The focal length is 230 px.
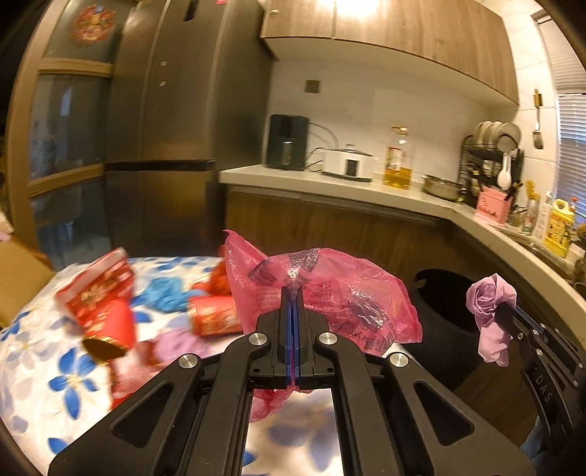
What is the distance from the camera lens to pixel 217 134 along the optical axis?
0.786 meters

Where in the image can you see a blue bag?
(169, 293)

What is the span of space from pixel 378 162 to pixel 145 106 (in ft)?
4.213

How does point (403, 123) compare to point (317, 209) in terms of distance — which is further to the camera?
point (403, 123)

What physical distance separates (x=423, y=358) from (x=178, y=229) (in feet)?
3.095

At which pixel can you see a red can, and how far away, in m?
[216,315], 0.263 m

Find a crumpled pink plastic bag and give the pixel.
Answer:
[344,289]

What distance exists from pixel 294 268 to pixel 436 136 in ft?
4.949

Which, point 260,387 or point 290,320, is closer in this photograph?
point 260,387

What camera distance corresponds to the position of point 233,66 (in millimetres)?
715

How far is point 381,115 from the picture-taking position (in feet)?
3.766

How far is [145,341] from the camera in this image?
19.1 cm

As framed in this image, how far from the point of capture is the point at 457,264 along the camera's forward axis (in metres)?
0.684

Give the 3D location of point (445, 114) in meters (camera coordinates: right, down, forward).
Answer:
(0.990, -0.805, 1.040)

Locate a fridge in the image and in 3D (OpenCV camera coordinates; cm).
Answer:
(172,121), at (-46.4, -46.3, 70.9)

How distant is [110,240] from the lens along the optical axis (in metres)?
1.041

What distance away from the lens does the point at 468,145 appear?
1.028m

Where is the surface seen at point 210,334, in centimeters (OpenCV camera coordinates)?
(-10.5, 12.2, 26.1)

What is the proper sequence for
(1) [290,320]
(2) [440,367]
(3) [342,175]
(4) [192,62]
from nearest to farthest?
(1) [290,320] < (2) [440,367] < (4) [192,62] < (3) [342,175]

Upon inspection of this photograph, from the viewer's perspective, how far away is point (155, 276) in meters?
0.401

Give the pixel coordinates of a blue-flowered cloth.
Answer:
[48,366]

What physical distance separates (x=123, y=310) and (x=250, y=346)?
278 millimetres
